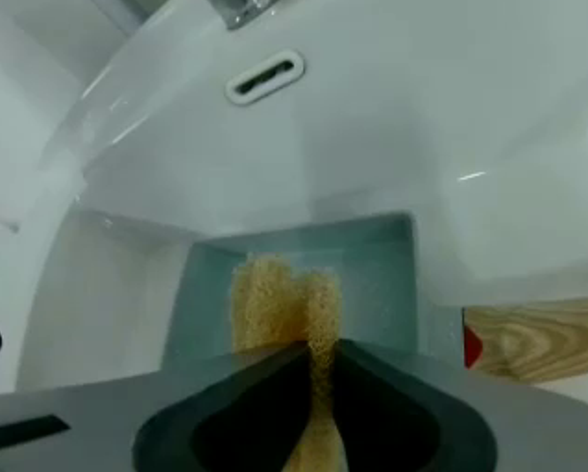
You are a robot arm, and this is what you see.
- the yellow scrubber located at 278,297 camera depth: 11.6 cm
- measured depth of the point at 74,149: 33.1 cm
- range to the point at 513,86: 11.7 cm
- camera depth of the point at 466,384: 6.9 cm
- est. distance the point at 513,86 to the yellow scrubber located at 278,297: 17.1 cm
